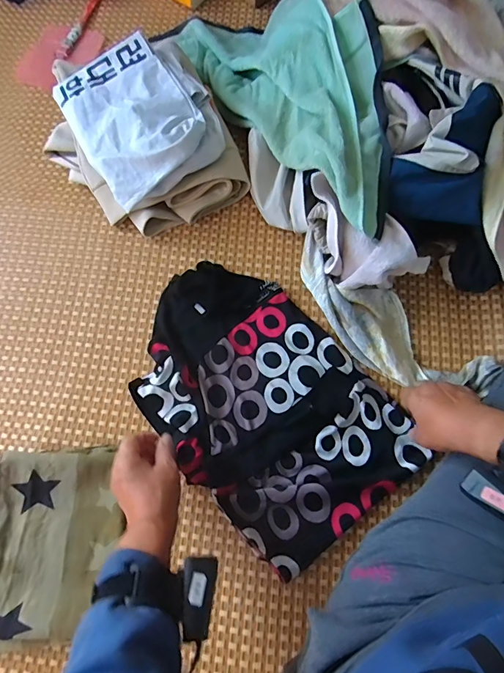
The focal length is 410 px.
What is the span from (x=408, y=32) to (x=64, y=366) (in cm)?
67.6

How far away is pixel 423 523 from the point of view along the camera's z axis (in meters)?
0.428

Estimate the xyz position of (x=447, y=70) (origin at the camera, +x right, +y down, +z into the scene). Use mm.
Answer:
(269, -365, 559)

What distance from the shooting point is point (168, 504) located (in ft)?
1.416

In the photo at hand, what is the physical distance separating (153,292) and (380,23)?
1.662 feet

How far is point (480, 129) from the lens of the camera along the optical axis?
535mm

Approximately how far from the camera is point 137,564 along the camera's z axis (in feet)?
1.241

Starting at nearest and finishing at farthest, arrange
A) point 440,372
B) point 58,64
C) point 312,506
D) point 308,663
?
point 308,663, point 312,506, point 440,372, point 58,64

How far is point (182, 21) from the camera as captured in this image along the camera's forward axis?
0.786 metres

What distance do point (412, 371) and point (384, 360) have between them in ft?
0.141

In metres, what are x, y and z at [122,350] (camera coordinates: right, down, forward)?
(-0.193, 0.020, 0.608)

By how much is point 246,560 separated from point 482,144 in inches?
24.60

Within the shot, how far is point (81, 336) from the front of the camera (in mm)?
615

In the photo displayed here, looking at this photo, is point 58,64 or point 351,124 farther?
point 58,64

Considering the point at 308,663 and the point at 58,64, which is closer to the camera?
the point at 308,663

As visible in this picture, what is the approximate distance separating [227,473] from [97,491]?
6.73 inches

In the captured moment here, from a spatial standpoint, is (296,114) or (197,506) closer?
(197,506)

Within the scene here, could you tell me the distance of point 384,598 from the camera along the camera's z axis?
1.292 feet

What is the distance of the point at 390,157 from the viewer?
55.3 cm

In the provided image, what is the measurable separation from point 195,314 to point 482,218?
429 mm

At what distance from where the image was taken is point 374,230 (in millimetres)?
536

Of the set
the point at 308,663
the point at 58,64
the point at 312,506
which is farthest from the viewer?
the point at 58,64

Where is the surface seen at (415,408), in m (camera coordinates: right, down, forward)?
(0.198, 0.087, 0.492)
